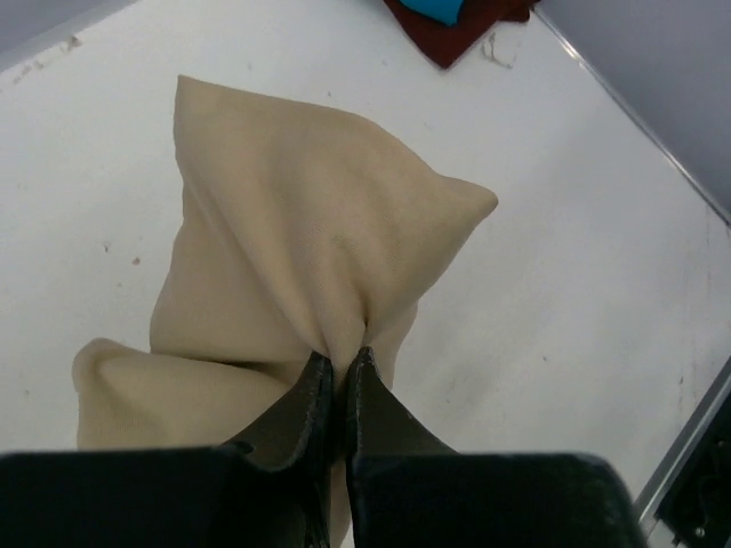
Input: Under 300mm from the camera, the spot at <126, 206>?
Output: No
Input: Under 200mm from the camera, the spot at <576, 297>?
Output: No
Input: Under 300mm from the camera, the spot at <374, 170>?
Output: Yes
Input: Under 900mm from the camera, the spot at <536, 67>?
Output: Yes
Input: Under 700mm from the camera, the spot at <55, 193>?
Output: Yes
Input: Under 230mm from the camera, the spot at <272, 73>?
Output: No
